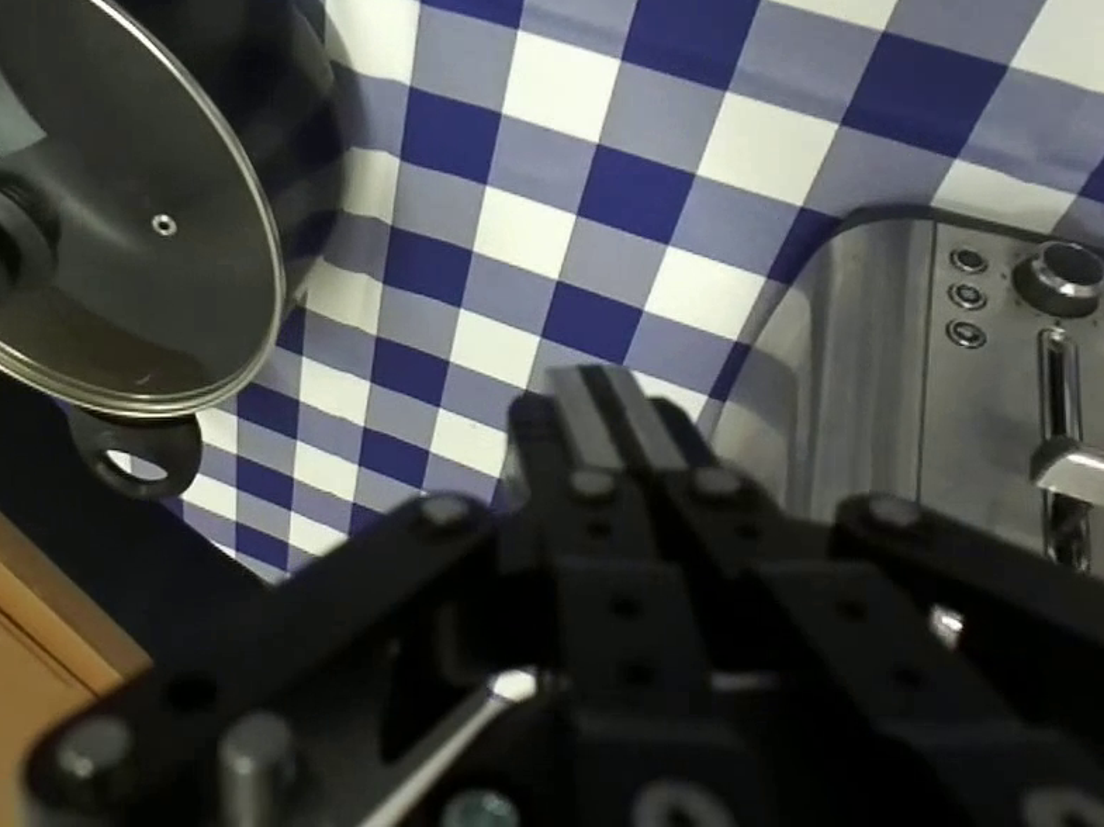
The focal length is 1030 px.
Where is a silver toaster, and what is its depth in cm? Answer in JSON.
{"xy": [989, 433], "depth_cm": 32.6}
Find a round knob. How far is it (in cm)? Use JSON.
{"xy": [1062, 277], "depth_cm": 35.3}
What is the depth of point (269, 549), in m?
0.797
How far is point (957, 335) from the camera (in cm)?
35.3
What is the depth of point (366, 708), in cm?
10.1
